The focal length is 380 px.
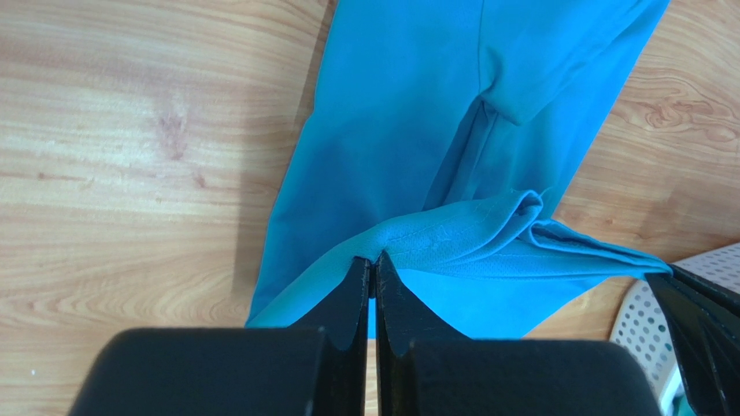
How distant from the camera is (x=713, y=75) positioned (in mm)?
323

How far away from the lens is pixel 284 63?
21.3cm

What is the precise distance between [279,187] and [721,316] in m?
0.251

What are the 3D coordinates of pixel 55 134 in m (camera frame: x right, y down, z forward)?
(-0.165, -0.040, 0.192)

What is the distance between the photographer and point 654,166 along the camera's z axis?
13.47 inches

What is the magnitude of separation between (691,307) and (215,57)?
29.0cm

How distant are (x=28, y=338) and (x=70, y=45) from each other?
17.6 centimetres

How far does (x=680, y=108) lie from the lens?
325 millimetres

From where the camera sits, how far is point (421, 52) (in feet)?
0.720

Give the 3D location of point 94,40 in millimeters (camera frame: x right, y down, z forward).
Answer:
(-138, -84, 182)

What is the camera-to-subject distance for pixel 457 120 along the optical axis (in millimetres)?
240

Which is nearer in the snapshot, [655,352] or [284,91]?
[284,91]

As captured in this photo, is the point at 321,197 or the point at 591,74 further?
the point at 591,74

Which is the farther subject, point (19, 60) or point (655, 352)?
point (655, 352)

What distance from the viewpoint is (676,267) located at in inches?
8.55

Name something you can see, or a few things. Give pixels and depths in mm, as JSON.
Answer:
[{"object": "basket", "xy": [647, 325], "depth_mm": 364}, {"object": "teal-blue t-shirt", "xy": [417, 113], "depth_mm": 234}]

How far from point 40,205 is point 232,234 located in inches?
3.93

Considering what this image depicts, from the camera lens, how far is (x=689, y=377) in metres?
0.208
